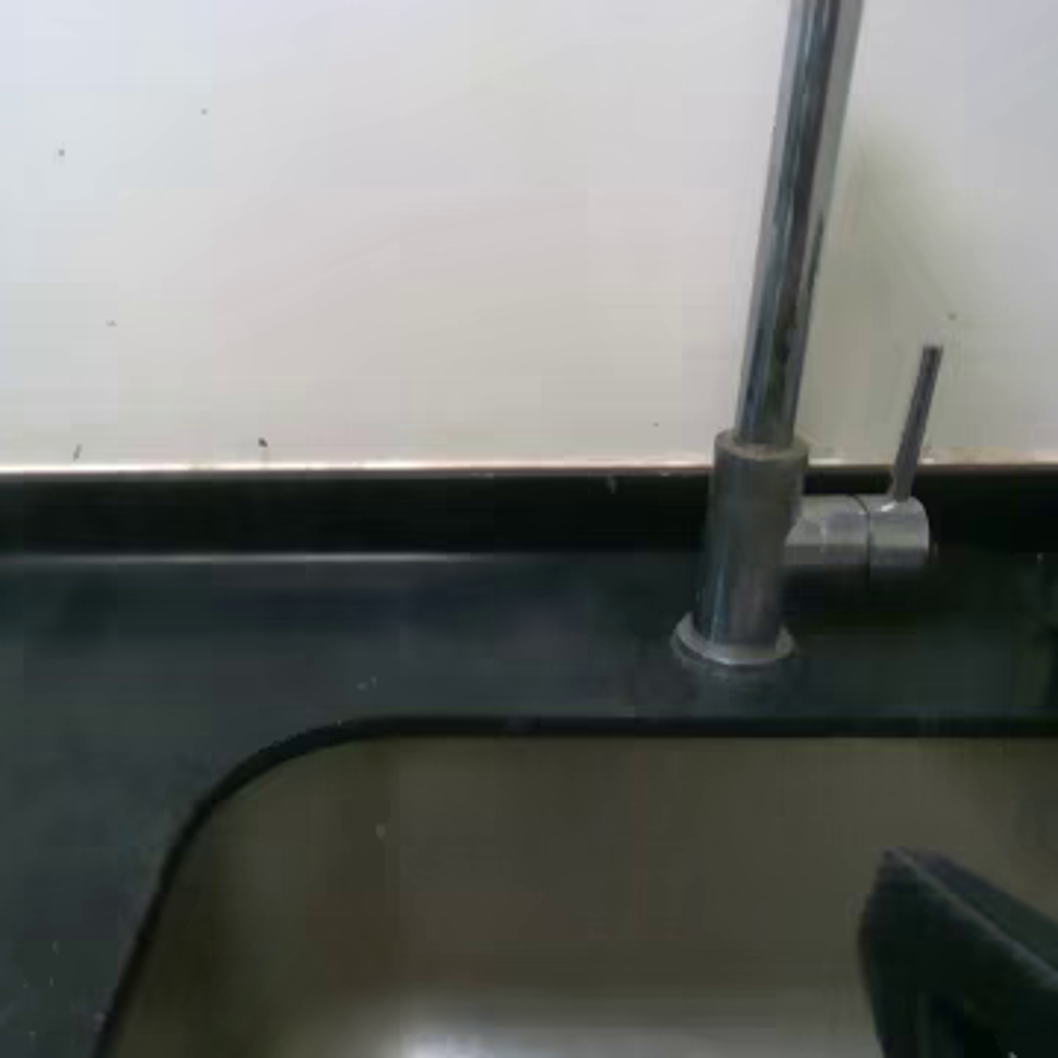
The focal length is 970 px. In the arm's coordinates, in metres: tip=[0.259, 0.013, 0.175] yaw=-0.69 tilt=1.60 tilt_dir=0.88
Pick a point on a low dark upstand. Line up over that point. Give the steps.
Low dark upstand: pixel (339, 515)
Spot straight below the gripper: below the image
Error right in the image ≈ -0.046 m
Error up in the image ≈ 0.376 m
Image right, in the arm's axes = (cos(yaw), sin(yaw)) = (cos(-0.69), sin(-0.69)) = (0.771, -0.637)
Image up, in the arm's axes = (-sin(yaw), cos(yaw)) = (0.637, 0.771)
Move = error right × image right + error up × image up = -0.046 × (0.771, -0.637) + 0.376 × (0.637, 0.771) = (0.204, 0.319) m
Goal = tip + move = (0.259, 0.013) + (0.204, 0.319) = (0.463, 0.332) m
Length of the move = √(0.204² + 0.319²) = 0.379 m
Already lined up (within 0.02 m)? 0.379 ≥ 0.02, so no
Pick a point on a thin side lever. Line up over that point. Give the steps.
Thin side lever: pixel (918, 412)
Spot straight below the gripper: below the image
Error right in the image ≈ 0.202 m
Error up in the image ≈ 0.305 m
Image right, in the arm's axes = (cos(yaw), sin(yaw)) = (cos(-0.69), sin(-0.69)) = (0.771, -0.637)
Image up, in the arm's axes = (-sin(yaw), cos(yaw)) = (0.637, 0.771)
Move = error right × image right + error up × image up = 0.202 × (0.771, -0.637) + 0.305 × (0.637, 0.771) = (0.350, 0.106) m
Goal = tip + move = (0.259, 0.013) + (0.350, 0.106) = (0.609, 0.119) m
Length of the move = √(0.350² + 0.106²) = 0.366 m
Already lined up (within 0.02 m)? 0.366 ≥ 0.02, so no
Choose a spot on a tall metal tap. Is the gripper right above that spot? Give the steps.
Tall metal tap: pixel (786, 351)
Spot straight below the gripper: below the image
Error right in the image ≈ 0.139 m
Error up in the image ≈ 0.284 m
Image right, in the arm's axes = (cos(yaw), sin(yaw)) = (cos(-0.69), sin(-0.69)) = (0.771, -0.637)
Image up, in the arm's axes = (-sin(yaw), cos(yaw)) = (0.637, 0.771)
Move = error right × image right + error up × image up = 0.139 × (0.771, -0.637) + 0.284 × (0.637, 0.771) = (0.288, 0.130) m
Goal = tip + move = (0.259, 0.013) + (0.288, 0.130) = (0.547, 0.143) m
Length of the move = √(0.288² + 0.130²) = 0.316 m
Lined up (within 0.02 m)? 0.316 ≥ 0.02, so no
